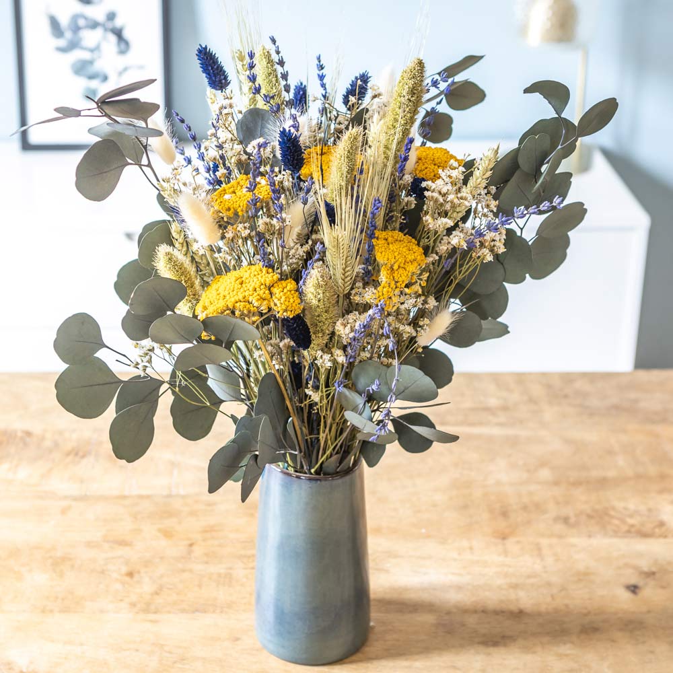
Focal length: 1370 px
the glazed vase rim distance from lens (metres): 1.39
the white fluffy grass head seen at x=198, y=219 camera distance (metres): 1.22
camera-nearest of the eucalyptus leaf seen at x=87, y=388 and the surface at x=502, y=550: eucalyptus leaf seen at x=87, y=388
